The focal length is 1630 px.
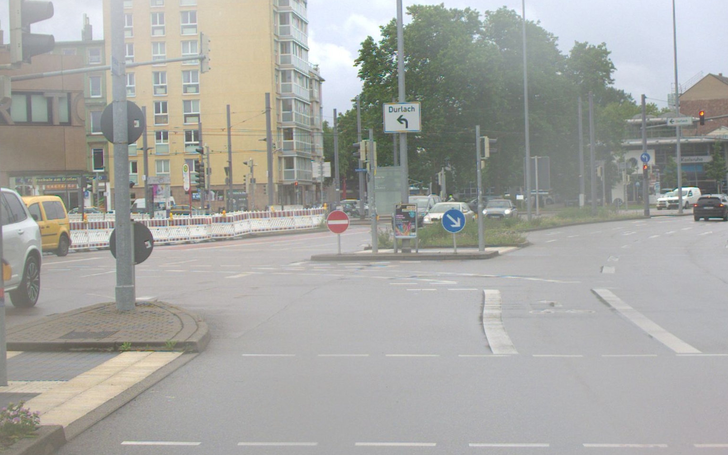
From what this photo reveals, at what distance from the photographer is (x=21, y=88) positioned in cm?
6418

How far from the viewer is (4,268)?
2184 centimetres

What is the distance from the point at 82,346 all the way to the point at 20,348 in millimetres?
615

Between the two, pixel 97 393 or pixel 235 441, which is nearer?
pixel 235 441

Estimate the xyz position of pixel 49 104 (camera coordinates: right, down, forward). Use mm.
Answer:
(-12596, -4893, 65276)

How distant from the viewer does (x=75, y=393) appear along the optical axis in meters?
12.8

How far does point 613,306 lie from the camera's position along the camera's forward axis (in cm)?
2326

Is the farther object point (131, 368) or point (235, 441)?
point (131, 368)

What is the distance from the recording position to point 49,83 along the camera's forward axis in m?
65.0

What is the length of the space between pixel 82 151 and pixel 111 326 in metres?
48.5

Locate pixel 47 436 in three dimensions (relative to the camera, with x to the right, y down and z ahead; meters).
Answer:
(-1.90, 1.25, 9.77)

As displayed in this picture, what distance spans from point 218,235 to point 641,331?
51.3 meters

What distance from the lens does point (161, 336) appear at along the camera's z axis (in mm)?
16880

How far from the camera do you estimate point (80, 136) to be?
65.9m

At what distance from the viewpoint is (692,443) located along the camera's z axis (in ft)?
33.8

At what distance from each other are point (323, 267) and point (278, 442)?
25.6 meters

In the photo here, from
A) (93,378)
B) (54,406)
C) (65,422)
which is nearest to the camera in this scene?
(65,422)

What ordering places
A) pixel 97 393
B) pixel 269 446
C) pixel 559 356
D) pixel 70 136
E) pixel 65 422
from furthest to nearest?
pixel 70 136
pixel 559 356
pixel 97 393
pixel 65 422
pixel 269 446

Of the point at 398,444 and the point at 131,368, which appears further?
the point at 131,368

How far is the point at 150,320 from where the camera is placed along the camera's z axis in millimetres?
19026

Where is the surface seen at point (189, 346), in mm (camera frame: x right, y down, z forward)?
(-1724, 1170, 16109)

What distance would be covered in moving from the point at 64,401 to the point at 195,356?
3.57m

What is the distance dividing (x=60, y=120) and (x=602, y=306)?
4563cm
